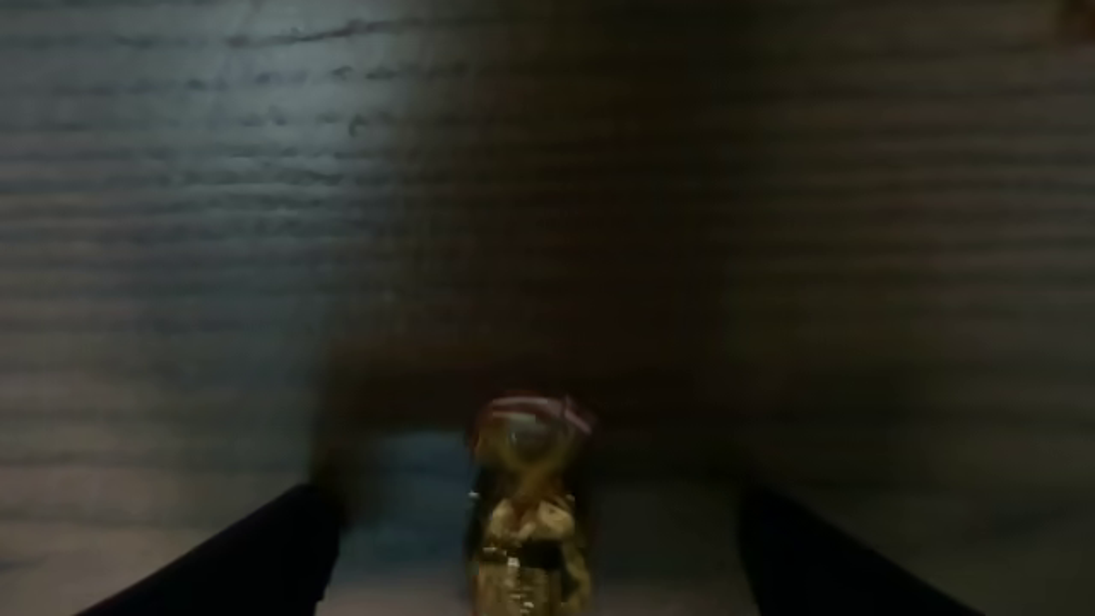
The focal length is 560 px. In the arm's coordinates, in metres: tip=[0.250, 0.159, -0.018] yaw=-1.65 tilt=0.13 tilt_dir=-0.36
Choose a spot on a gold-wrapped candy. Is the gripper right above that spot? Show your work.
Gold-wrapped candy: pixel (526, 497)
Where the gripper would land: (546, 485)
Gap right in the picture ~ -0.003 m
Gap up in the picture ~ 0.006 m, ignoring height (the point only appears below the landing spot because of the viewpoint)
Picture right, in the arm's axes = (cos(yaw), sin(yaw)) = (cos(-1.65), sin(-1.65)) = (-0.079, -0.997)
Picture up, in the arm's axes = (-sin(yaw), cos(yaw)) = (0.997, -0.079)
Move = gap right * picture right + gap up * picture up = -0.003 * (-0.079, -0.997) + 0.006 * (0.997, -0.079) = (0.006, 0.003) m
Target = tip + move = (0.250, 0.159) + (0.006, 0.003) = (0.256, 0.162) m
Distance to move = sqrt(0.006**2 + 0.003**2) = 0.007 m
Lined up (within 0.02 m)? 0.007 < 0.02, so yes
